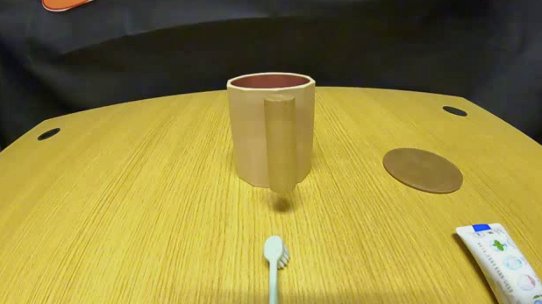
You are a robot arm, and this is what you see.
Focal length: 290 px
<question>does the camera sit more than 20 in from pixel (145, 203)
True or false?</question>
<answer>false</answer>
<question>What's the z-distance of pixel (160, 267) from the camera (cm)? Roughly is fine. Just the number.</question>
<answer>17</answer>
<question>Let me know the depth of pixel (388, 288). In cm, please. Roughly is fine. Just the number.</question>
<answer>14</answer>
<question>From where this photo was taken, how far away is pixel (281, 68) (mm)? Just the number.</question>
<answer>551</answer>
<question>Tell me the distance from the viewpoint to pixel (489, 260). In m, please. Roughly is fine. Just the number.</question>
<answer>0.14</answer>
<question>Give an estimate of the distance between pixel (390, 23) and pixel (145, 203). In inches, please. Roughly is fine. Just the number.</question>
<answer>23</answer>
